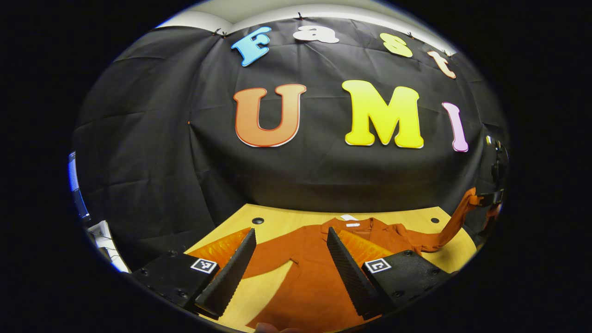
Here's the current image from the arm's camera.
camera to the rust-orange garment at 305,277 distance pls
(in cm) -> approx. 29.7 centimeters
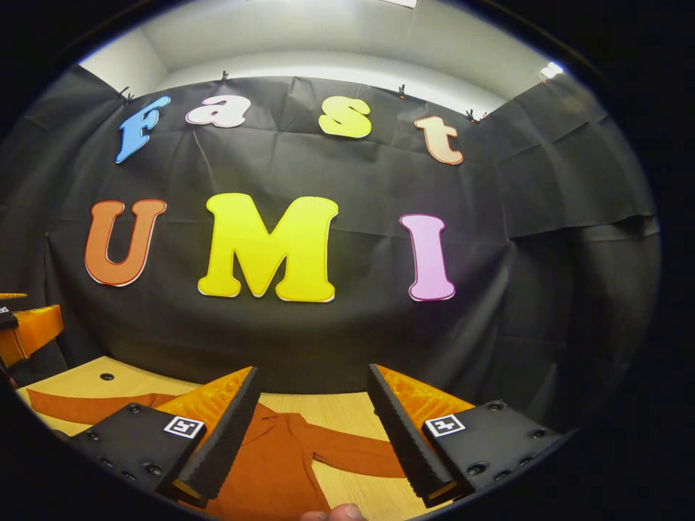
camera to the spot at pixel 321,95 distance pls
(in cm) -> approx. 71.4 centimeters
